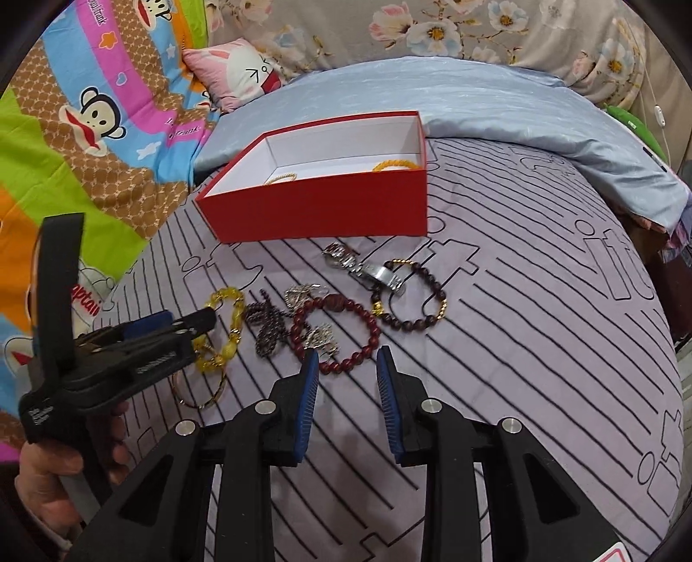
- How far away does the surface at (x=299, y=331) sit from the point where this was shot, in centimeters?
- About 19 cm.
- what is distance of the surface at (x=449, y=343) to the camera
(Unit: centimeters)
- That's 17 cm.
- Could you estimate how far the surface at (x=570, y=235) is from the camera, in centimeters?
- Approximately 19 cm.
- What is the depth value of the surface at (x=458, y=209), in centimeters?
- The surface at (x=458, y=209) sits about 24 cm away.
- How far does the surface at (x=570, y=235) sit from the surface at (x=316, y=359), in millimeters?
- Roughly 262 mm in a straight line.
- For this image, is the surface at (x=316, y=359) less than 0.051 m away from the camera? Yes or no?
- no
